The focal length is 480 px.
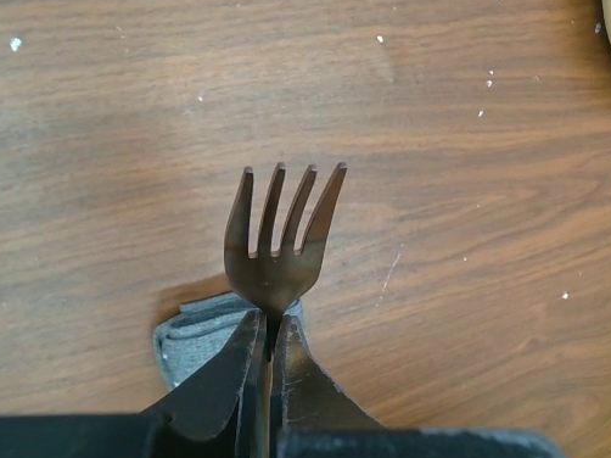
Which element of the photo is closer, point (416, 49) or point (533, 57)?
point (416, 49)

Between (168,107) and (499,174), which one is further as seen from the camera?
(499,174)

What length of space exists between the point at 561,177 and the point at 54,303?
34.3cm

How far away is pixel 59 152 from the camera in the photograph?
9.31 inches

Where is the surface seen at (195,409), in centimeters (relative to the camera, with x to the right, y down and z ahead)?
(-1.8, 2.9, 7.4)

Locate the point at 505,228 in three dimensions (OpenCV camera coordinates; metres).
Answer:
(0.142, 0.000, 0.338)

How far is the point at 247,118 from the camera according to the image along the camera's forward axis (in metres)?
0.264

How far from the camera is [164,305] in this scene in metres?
0.268

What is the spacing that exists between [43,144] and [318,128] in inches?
5.73

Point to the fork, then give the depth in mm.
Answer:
(275,275), 137 mm

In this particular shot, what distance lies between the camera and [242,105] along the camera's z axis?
0.860 feet

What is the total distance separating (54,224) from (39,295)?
0.127 feet

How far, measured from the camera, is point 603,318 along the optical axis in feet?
1.278

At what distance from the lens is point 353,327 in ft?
1.024

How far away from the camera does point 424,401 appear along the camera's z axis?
0.344 m

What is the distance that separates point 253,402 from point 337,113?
22.4 centimetres

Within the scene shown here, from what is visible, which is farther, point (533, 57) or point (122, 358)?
point (533, 57)

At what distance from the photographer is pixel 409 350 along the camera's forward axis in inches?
13.02
